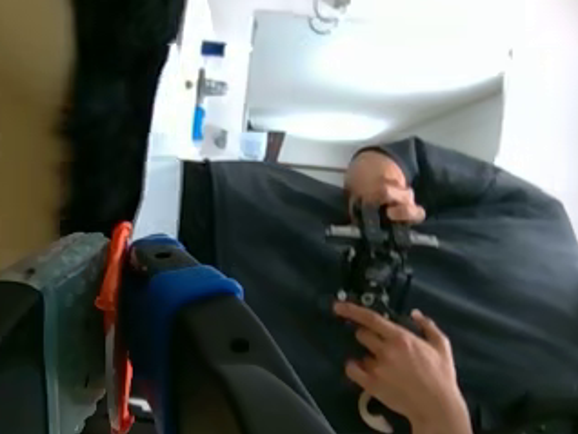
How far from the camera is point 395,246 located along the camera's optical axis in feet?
2.730

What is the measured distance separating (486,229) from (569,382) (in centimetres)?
22.4

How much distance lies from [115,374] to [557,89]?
3029 mm

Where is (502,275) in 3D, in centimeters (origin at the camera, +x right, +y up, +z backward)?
(27.6, -7.7, -97.7)

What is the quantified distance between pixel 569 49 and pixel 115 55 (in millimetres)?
3059

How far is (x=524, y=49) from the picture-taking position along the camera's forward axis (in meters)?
2.905

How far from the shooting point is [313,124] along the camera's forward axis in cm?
337.1

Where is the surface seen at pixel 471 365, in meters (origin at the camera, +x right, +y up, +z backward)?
(0.230, -0.192, -0.943)

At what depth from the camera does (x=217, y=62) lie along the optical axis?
2.828 m

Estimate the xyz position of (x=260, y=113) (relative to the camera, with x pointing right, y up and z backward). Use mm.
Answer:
(-138, 474, -3309)

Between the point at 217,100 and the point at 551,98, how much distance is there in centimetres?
128.7

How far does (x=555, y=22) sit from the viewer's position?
2907 millimetres

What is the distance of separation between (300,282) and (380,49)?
7.437ft

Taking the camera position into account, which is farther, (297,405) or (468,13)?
(468,13)

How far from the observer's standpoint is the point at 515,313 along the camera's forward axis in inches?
38.50

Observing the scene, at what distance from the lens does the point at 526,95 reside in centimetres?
290.7

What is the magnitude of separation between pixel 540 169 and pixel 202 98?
4.388ft

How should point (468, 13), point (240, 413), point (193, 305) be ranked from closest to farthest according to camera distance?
point (240, 413), point (193, 305), point (468, 13)

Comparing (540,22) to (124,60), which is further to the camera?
(540,22)

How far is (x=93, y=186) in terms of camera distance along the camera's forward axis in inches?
4.90

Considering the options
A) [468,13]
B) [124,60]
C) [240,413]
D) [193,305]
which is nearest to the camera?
[240,413]

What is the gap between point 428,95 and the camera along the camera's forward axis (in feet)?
10.703

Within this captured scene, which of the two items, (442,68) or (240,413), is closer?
(240,413)
